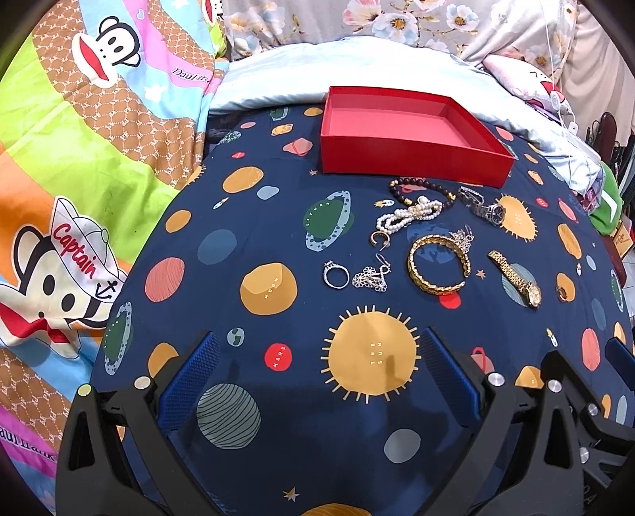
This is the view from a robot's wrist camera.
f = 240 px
> I'd like to know which is nearer the camera: the point at (308, 68) or the point at (307, 246).
A) the point at (307, 246)
B) the point at (308, 68)
A
> Please give distance of the point at (308, 68) from the point at (275, 208).
A) 0.54 metres
B) 0.32 metres
C) 0.91 metres
A
> Does the camera see the point at (277, 306) from a shorter distance than the point at (275, 208)?
A) Yes
B) No
A
> Depth estimate for the point at (359, 407), please.
A) 0.13 metres
B) 0.27 metres
A
> how far away is the point at (218, 193) from the camera in this shot
A) 0.13 metres
B) 0.27 metres
C) 0.57 metres
B
